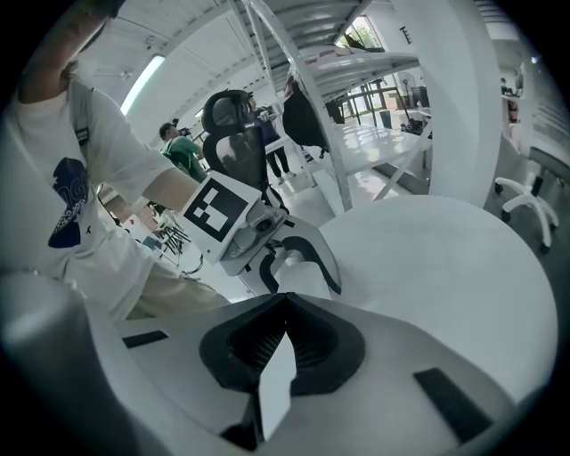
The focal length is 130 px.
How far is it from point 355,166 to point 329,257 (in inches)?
18.94

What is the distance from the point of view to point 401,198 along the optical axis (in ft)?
0.757

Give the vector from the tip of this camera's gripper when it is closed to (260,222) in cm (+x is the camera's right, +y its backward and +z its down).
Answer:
(-2.0, -3.4, -5.8)

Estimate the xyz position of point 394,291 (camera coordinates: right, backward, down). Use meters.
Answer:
(0.154, -0.149, 0.091)

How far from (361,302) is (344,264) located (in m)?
0.068

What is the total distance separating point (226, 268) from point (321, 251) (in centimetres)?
11.9

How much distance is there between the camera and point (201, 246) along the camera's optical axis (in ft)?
0.428

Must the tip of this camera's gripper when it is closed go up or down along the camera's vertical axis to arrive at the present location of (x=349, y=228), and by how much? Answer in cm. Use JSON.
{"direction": "up", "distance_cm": 5.1}

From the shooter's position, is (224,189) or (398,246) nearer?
(224,189)

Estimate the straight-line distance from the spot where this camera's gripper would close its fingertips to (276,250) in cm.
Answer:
7.3

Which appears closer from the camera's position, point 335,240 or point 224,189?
point 224,189

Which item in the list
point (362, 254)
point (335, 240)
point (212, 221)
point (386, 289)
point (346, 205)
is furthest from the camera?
point (346, 205)

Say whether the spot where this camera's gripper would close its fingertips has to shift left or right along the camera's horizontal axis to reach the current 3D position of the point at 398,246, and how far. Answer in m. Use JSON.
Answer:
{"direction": "right", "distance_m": 0.193}

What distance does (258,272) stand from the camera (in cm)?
15.8

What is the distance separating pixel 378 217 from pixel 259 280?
0.242m

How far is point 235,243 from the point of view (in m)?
0.149

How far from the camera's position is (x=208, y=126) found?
14.70 inches

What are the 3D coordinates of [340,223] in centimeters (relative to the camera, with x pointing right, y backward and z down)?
(11.6, -27.4, -0.7)

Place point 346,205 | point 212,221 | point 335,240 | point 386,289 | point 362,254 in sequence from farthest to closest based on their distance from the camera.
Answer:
point 346,205, point 335,240, point 362,254, point 386,289, point 212,221

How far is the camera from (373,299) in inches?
6.21

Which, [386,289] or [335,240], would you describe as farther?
[335,240]

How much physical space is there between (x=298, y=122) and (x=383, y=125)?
2.826m

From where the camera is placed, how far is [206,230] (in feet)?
0.429

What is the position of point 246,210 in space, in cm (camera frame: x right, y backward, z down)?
(-4.1, -13.6, -1.7)

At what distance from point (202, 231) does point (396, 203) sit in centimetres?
33.7

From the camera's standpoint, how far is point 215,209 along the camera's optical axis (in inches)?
5.21

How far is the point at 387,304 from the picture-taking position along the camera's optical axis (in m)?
0.144
